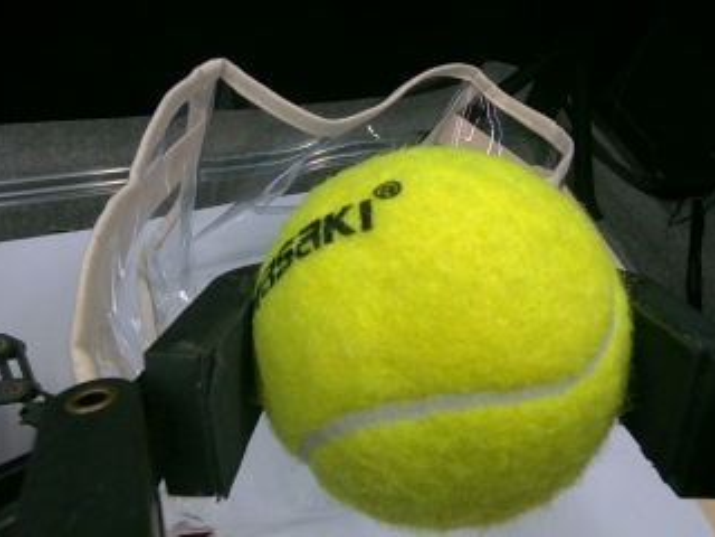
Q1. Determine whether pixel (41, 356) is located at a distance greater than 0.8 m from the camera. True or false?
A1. false

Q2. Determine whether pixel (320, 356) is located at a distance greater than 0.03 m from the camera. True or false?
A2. true

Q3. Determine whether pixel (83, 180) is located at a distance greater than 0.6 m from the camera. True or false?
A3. true

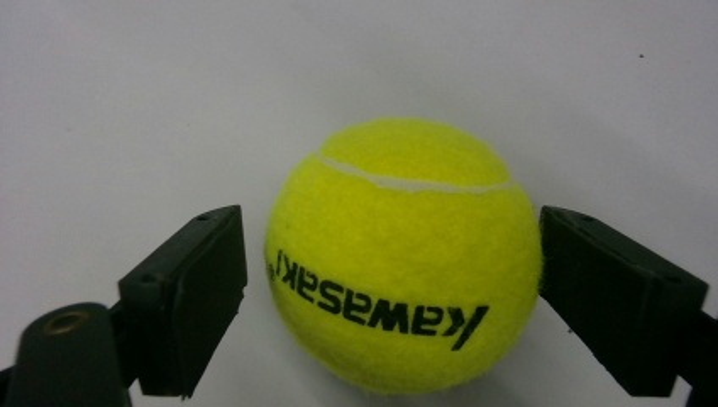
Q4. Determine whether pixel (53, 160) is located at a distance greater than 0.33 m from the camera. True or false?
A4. false

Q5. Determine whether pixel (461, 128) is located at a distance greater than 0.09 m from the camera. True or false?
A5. true

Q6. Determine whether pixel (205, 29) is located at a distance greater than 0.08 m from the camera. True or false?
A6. true

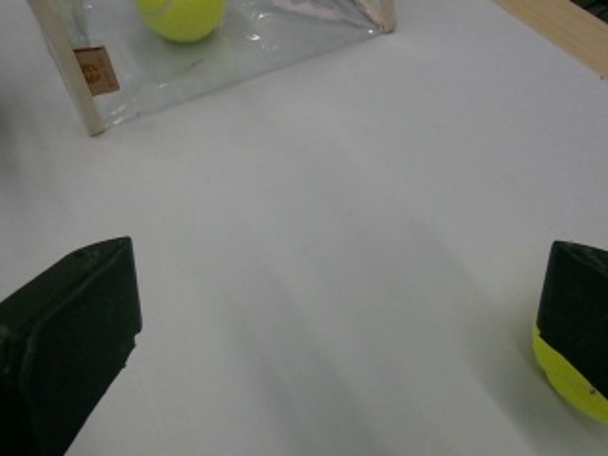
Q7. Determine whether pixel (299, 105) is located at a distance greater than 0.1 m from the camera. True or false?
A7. true

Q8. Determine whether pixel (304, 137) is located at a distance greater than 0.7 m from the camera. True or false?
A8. false

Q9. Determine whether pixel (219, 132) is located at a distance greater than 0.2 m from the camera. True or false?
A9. true

